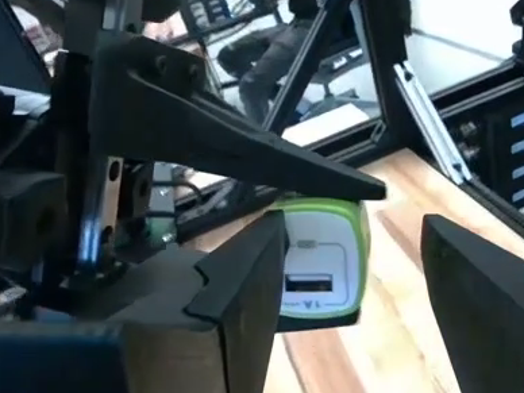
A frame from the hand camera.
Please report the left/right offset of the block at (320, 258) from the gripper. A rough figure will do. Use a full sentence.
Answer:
The horizontal offset in the image from the tool tip to the block at (320, 258) is 0.01 m left.
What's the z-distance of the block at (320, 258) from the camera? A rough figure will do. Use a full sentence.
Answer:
Looking through the camera, the block at (320, 258) is about 0.11 m away.
